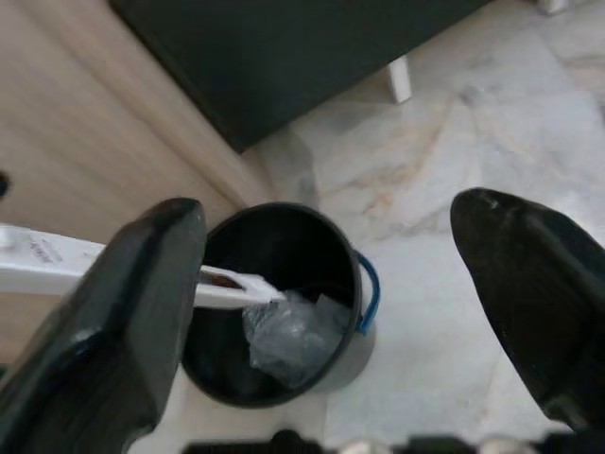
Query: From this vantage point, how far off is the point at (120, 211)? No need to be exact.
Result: 52 cm.
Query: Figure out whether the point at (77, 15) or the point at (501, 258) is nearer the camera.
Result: The point at (501, 258) is closer.
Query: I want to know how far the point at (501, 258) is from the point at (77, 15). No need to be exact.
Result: roughly 48 cm
